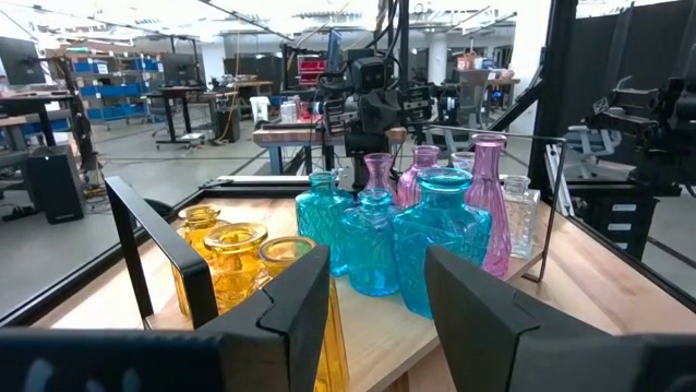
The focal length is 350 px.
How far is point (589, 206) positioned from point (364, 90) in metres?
0.567

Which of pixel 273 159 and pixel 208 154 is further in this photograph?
pixel 208 154

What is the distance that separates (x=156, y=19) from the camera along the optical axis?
13.789ft

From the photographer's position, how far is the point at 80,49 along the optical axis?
4.085m

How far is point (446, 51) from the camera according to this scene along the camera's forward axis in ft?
13.315

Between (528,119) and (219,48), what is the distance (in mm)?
4570

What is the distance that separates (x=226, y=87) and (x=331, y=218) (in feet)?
15.681

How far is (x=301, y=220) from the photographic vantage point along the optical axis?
37.5 cm

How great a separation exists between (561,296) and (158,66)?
5473 millimetres

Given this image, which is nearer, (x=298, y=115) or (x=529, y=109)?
(x=529, y=109)

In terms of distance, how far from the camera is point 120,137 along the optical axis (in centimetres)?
499.6

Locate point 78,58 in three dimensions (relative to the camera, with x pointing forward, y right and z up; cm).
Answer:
(405.6, -310.7, 158.2)

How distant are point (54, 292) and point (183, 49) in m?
4.771

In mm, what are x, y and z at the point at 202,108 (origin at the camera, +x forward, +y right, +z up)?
(5373, -2212, 1326)

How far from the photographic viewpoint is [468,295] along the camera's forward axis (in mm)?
75

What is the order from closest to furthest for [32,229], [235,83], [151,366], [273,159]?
[151,366]
[273,159]
[32,229]
[235,83]

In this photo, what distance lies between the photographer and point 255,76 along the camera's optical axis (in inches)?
179.84

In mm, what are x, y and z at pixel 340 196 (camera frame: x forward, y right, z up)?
(372, -7, 0)

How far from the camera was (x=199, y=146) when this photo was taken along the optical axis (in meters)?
5.184

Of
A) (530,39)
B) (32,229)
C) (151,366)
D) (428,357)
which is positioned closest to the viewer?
(151,366)

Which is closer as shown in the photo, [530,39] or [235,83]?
[530,39]

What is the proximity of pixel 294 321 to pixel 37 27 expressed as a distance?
5.271m

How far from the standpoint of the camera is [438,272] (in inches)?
3.59
